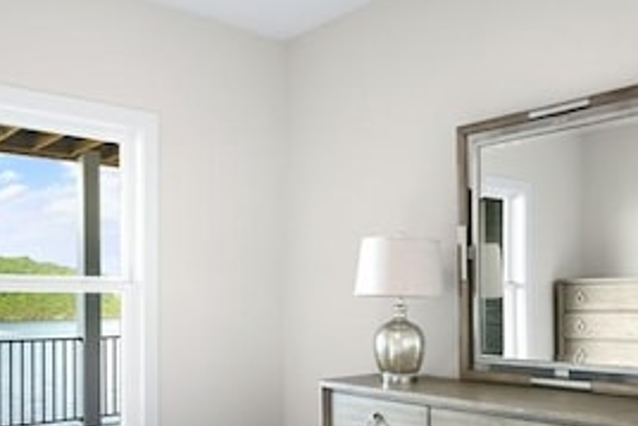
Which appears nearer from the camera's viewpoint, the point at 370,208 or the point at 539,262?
the point at 539,262

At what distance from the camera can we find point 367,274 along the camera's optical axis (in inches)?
122

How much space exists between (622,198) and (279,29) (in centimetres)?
211

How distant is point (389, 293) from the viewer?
299 centimetres

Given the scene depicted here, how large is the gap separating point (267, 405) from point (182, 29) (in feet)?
6.68

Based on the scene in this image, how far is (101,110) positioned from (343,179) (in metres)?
1.26

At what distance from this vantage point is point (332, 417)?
2948 mm

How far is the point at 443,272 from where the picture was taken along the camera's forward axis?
3270mm

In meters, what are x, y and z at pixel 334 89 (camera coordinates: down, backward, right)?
(-0.63, -3.93, 0.07)

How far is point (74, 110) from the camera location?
333 cm

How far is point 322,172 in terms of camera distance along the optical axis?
12.9 ft

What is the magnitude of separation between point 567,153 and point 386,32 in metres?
1.21

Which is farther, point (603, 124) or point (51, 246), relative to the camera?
point (51, 246)

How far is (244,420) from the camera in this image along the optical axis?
3785 millimetres

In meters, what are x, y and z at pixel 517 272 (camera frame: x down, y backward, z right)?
(0.25, -2.96, 0.79)

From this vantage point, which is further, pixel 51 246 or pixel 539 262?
pixel 51 246

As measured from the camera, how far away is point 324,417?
9.73 ft

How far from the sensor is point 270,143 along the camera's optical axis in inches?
161

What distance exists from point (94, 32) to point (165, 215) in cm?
91

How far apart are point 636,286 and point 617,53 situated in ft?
2.79

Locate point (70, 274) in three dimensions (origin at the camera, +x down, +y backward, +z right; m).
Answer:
(0.31, -3.50, -1.25)
